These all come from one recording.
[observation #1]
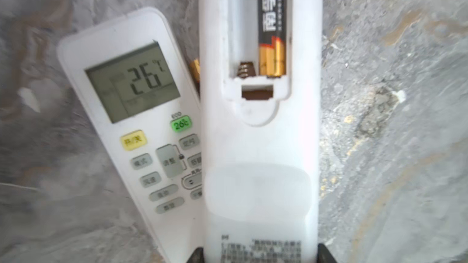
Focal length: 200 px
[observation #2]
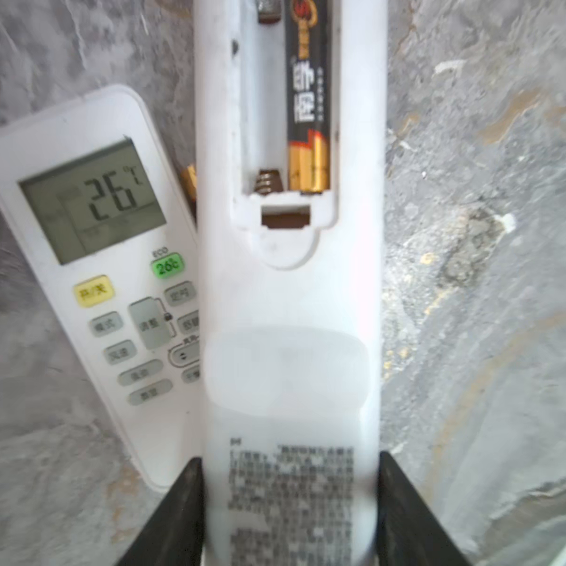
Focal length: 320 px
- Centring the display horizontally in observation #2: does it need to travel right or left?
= right
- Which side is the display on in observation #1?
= left
